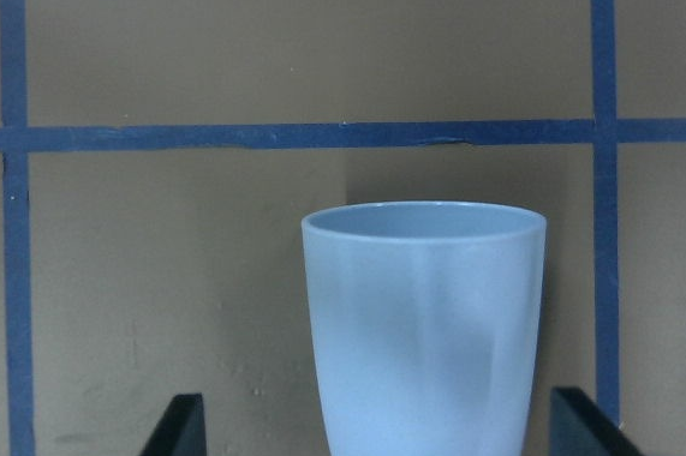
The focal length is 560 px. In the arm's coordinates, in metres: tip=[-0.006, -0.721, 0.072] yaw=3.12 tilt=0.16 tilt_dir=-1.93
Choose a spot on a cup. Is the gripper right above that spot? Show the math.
Cup: at (423, 289)
Going straight down, the gripper lands at: (372, 399)
Gap right in the image: about 0.014 m
Gap up in the image: about 0.032 m
Image right, in the arm's axes = (cos(yaw), sin(yaw)) = (cos(3.12), sin(3.12)) = (-1.000, 0.022)
Image up, in the arm's axes = (-sin(yaw), cos(yaw)) = (-0.022, -1.000)
Move = gap right * image right + gap up * image up = 0.014 * (-1.000, 0.022) + 0.032 * (-0.022, -1.000) = (-0.015, -0.032) m
Target = tip + move = (-0.006, -0.721) + (-0.015, -0.032) = (-0.021, -0.753) m
Length of the move = sqrt((-0.015)^2 + (-0.032)^2) = 0.035 m
Lined up (within 0.02 m)? 0.035 >= 0.02, so no
